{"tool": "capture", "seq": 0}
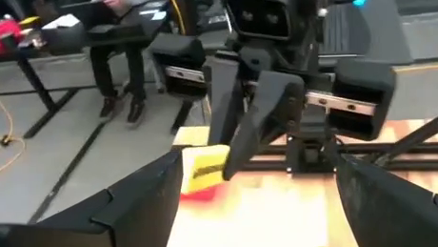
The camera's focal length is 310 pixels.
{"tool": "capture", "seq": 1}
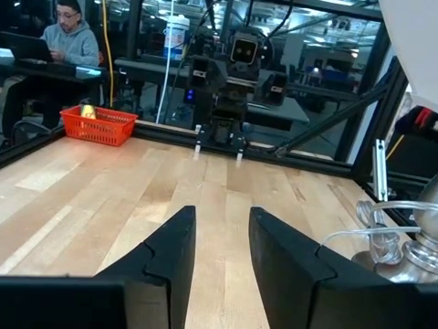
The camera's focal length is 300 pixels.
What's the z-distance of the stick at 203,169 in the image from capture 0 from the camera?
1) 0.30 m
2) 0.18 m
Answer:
2) 0.18 m
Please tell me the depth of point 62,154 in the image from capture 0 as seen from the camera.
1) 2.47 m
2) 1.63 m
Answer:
1) 2.47 m
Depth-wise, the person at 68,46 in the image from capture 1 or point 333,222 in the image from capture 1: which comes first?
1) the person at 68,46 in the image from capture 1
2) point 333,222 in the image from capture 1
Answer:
2) point 333,222 in the image from capture 1
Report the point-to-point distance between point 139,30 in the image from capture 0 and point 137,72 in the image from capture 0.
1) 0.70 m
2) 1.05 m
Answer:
1) 0.70 m
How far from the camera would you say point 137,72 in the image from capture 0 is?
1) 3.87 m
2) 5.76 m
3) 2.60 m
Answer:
3) 2.60 m
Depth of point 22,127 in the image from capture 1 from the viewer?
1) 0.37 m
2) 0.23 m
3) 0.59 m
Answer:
3) 0.59 m
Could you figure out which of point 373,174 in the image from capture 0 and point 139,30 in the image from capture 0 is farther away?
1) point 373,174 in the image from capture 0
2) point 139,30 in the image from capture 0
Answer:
2) point 139,30 in the image from capture 0
